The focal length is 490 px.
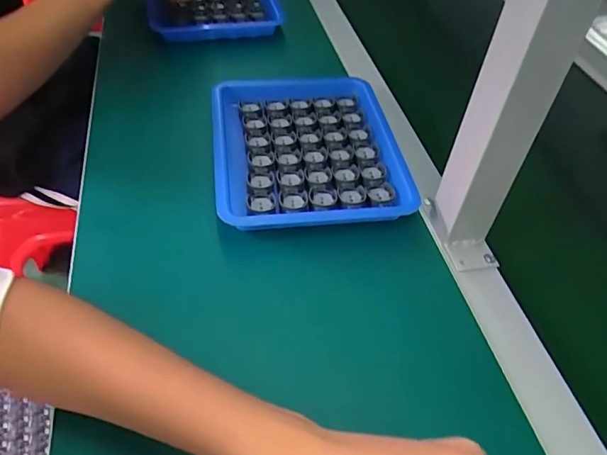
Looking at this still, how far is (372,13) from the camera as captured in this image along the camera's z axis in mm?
912

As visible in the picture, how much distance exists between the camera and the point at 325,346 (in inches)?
20.67

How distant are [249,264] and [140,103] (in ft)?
1.136

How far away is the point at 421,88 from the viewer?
106.1 centimetres

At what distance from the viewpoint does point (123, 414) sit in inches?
9.72

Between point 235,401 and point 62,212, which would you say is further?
point 62,212

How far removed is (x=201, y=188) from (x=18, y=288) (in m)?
0.378

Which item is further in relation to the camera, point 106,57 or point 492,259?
point 106,57

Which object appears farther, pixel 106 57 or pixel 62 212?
pixel 62 212

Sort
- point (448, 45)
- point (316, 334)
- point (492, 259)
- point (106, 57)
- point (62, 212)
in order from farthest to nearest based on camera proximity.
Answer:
point (448, 45), point (62, 212), point (106, 57), point (316, 334), point (492, 259)

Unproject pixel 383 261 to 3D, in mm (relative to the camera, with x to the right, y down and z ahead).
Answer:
(75, 32, 458)

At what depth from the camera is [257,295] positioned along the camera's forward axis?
494 millimetres

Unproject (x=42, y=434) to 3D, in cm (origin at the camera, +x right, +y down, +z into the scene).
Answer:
(-41.7, 33.1, 78.5)

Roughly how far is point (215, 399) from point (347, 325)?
29.1 cm

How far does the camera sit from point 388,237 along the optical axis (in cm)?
43.7

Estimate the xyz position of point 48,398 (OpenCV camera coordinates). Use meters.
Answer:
(-0.140, 0.094, 0.271)

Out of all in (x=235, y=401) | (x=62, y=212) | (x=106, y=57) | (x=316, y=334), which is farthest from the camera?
(x=62, y=212)

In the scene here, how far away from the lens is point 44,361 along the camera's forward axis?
0.847ft

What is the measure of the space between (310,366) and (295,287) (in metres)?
0.115

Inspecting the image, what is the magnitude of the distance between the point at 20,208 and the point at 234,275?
453mm

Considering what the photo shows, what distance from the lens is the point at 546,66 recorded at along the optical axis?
308 millimetres

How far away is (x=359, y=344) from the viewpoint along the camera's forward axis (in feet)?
1.706

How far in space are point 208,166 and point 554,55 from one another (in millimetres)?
466
